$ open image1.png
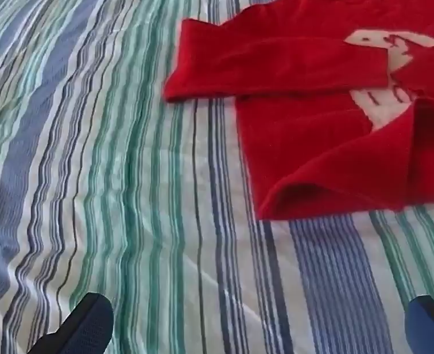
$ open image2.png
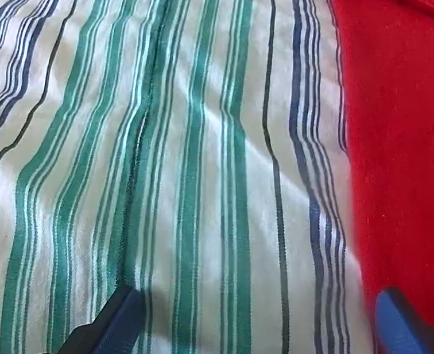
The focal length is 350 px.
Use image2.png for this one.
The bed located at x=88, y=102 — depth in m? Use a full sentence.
Relative to the camera, the bed located at x=88, y=102 sits at a depth of 0.158 m.

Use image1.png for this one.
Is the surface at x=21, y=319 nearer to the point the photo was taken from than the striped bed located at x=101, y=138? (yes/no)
Yes

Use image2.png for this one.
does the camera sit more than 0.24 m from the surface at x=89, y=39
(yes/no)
No

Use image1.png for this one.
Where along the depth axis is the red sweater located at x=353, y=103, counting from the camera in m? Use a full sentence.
The red sweater located at x=353, y=103 lies at roughly 0.335 m from the camera.

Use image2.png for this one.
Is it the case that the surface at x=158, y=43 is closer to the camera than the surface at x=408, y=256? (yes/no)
No

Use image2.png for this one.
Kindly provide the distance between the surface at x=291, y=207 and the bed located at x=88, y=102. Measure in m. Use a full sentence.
The 3D distance between the surface at x=291, y=207 and the bed located at x=88, y=102 comes to 0.104 m.

